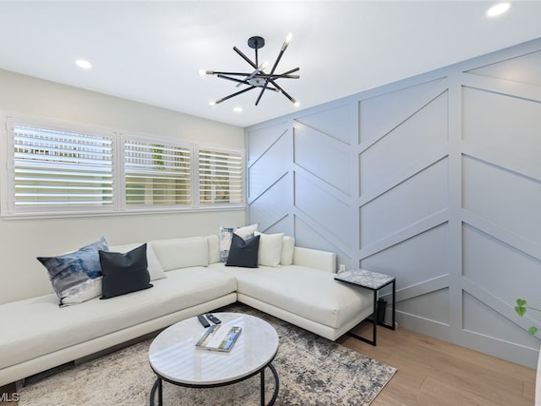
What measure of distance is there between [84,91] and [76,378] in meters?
2.92

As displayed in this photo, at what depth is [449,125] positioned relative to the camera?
2.58m

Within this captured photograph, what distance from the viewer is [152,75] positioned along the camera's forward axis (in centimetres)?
265

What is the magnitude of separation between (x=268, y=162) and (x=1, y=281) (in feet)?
11.5

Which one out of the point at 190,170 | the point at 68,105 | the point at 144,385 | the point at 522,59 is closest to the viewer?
the point at 144,385

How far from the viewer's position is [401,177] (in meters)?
2.89

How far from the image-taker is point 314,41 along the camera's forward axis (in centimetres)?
214

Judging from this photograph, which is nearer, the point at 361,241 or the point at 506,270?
the point at 506,270

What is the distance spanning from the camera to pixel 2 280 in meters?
2.40

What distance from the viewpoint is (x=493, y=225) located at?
2.37m

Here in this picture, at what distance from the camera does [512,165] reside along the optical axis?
2297 mm

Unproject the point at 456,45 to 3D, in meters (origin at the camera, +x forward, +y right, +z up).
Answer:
(2.24, 1.57, 1.33)

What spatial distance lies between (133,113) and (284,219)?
2597mm

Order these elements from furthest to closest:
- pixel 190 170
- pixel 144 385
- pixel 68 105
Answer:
pixel 190 170
pixel 68 105
pixel 144 385

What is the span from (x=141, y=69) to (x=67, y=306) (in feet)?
7.61

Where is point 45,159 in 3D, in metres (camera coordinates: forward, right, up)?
(2.66, -2.42, 0.47)

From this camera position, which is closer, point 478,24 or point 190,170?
point 478,24

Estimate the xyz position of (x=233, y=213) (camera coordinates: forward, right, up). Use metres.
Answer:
(4.50, -0.66, -0.18)

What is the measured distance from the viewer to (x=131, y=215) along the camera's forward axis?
3300 mm

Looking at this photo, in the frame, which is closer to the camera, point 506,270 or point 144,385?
point 144,385

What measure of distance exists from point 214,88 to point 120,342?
276cm

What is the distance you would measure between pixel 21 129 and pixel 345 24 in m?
3.22

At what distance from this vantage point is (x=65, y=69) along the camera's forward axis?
248cm
